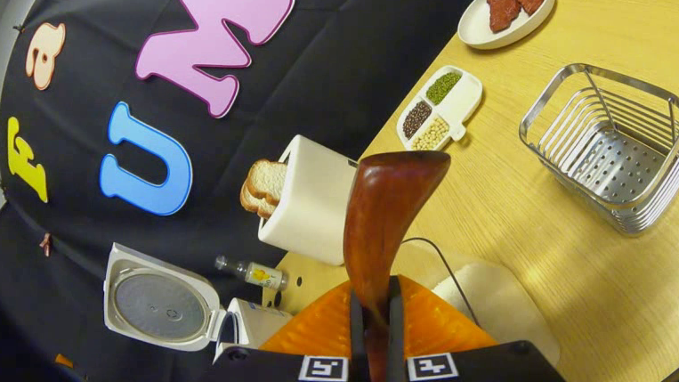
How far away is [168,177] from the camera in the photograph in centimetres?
70.9

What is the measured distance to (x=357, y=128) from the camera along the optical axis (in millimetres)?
687

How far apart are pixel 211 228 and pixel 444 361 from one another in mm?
853

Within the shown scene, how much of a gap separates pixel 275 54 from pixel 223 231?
582mm

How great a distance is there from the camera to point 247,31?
1.718ft

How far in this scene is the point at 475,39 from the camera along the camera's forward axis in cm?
37.1

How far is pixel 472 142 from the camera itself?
33.4cm

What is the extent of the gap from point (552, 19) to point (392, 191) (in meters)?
0.39

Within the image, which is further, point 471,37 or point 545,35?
point 471,37

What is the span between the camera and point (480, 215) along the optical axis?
286 millimetres

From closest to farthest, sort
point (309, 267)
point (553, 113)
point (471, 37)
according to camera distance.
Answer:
point (553, 113), point (471, 37), point (309, 267)

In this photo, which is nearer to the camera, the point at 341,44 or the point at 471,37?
the point at 471,37

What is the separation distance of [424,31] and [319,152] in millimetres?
415

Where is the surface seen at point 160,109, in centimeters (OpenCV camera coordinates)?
(-46.8, -21.4, 60.3)

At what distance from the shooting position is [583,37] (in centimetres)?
19.1

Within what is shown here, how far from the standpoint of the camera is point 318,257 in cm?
47.9

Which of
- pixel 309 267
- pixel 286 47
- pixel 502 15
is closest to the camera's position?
pixel 502 15

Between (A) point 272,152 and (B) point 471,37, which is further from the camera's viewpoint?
(A) point 272,152

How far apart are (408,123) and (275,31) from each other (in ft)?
1.26

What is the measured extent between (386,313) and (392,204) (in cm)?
6.0

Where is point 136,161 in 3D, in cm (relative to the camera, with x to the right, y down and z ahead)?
(-58.9, -6.8, 66.9)

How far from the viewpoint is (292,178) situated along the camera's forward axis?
1.367 feet

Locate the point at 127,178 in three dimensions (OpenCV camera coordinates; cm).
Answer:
(-64.4, -1.3, 68.9)
